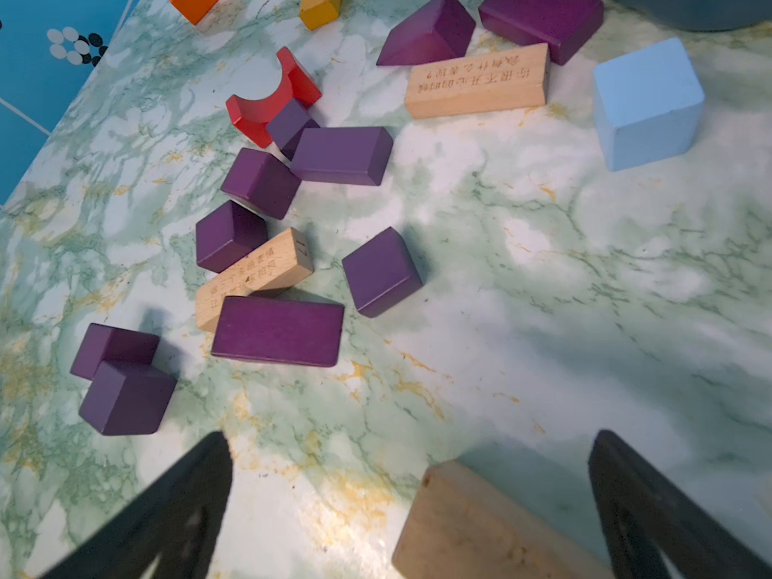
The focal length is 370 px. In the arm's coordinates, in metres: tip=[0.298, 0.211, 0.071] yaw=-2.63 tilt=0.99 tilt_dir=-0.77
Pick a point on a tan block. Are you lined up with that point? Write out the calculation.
Tan block: pixel (475, 526)
Where the gripper would land, going straight down: (463, 449)
Gap right in the image ≈ 0.009 m
Gap up in the image ≈ -0.018 m
Image right, in the arm's axes = (cos(yaw), sin(yaw)) = (cos(-2.63), sin(-2.63)) = (-0.872, -0.490)
Image up, in the arm's axes = (-sin(yaw), cos(yaw)) = (0.490, -0.872)
Move = gap right × image right + gap up × image up = 0.009 × (-0.872, -0.490) + (-0.018) × (0.490, -0.872) = (-0.017, 0.011) m
New position = tip + move = (0.298, 0.211) + (-0.017, 0.011) = (0.281, 0.222) m
Distance to move = √((-0.017)² + 0.011²) = 0.02025 m
Lined up (within 0.02 m)? 0.02025 ≥ 0.02, so no
